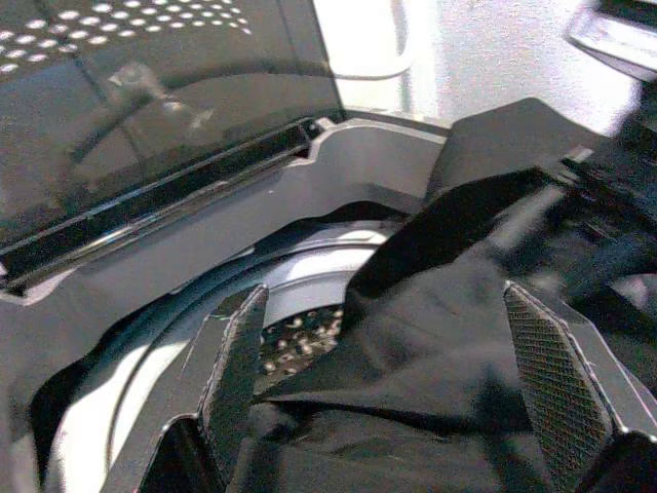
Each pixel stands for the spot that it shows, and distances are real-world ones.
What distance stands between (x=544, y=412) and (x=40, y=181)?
15.13 inches

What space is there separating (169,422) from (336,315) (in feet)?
1.67

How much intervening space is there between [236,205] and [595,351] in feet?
1.24

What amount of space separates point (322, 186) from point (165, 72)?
185mm

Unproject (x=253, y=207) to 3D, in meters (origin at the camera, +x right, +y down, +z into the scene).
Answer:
(-0.081, -0.037, 0.433)

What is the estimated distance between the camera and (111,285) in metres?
0.37

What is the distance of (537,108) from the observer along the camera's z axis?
0.32m

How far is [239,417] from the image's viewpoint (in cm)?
8.6

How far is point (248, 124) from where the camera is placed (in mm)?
428

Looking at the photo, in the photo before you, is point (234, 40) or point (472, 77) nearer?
point (234, 40)

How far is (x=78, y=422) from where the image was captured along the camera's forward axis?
35.1 centimetres

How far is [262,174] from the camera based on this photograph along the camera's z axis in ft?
1.40

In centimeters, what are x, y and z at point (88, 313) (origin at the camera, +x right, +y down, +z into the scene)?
(-21.2, 6.2, 36.3)

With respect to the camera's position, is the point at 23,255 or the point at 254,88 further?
the point at 254,88

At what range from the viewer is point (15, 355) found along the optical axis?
315 mm

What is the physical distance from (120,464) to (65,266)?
1.121 feet

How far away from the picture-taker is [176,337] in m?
0.46

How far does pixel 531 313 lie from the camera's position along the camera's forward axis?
0.10 meters

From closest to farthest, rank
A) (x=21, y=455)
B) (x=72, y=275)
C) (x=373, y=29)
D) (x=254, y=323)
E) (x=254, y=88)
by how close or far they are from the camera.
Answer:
(x=254, y=323) → (x=21, y=455) → (x=72, y=275) → (x=254, y=88) → (x=373, y=29)

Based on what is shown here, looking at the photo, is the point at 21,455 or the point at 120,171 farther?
the point at 120,171

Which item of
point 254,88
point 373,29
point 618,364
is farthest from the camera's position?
point 373,29

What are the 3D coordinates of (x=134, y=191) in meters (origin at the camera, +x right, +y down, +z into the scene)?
(-0.177, -0.046, 0.375)
